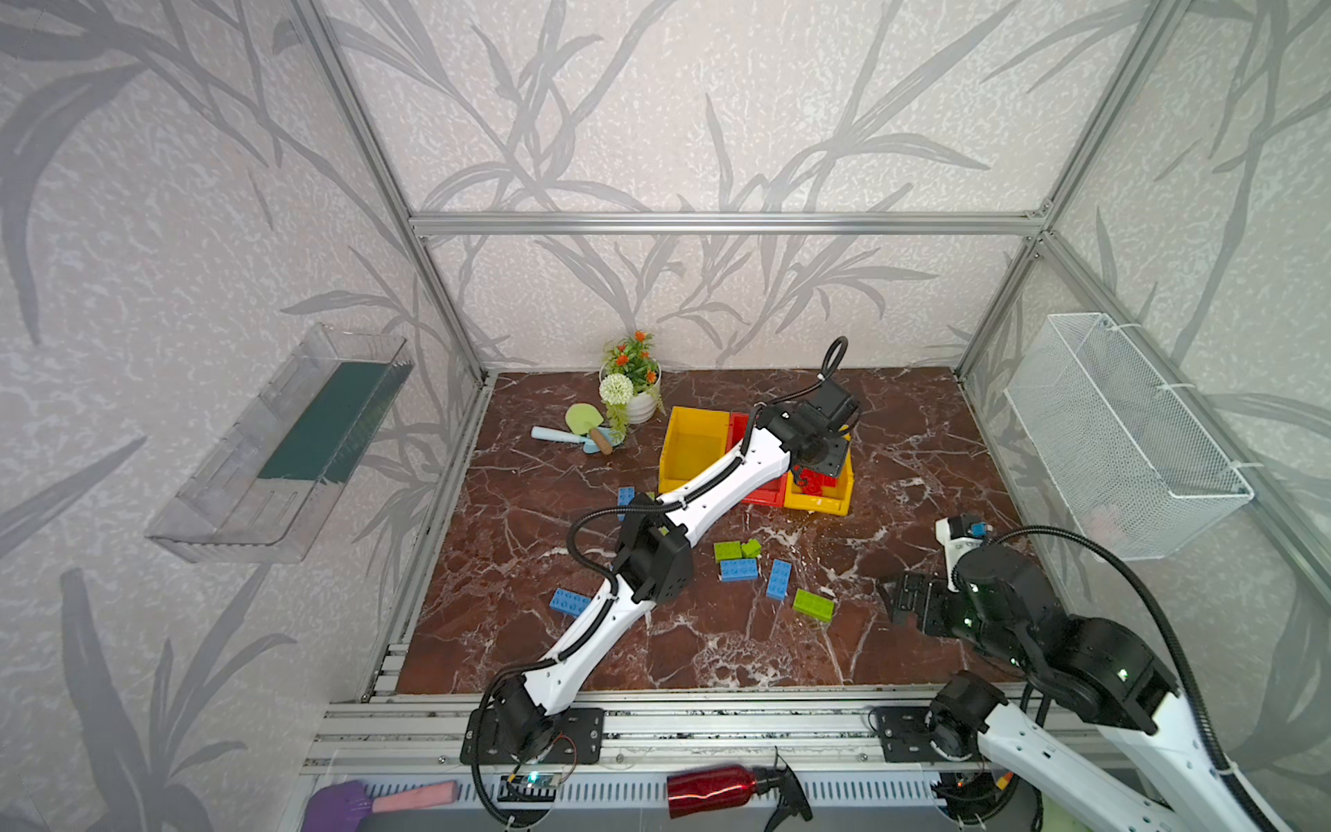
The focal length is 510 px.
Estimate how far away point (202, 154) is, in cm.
58.7
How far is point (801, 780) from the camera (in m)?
0.71
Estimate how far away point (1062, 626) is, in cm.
49.8
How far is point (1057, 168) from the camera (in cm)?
90.6
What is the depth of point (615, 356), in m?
1.04
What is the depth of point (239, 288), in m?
0.63
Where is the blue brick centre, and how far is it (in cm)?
(734, 570), 90.5 cm
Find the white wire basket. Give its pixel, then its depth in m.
(1154, 492), 0.617 m
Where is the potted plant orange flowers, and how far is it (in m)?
(630, 383), 1.010 m
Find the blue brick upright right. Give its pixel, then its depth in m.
(779, 576), 0.897 m
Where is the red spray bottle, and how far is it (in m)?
(744, 783), 0.681 m
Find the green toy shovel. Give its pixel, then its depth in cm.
(582, 419), 113.9 cm
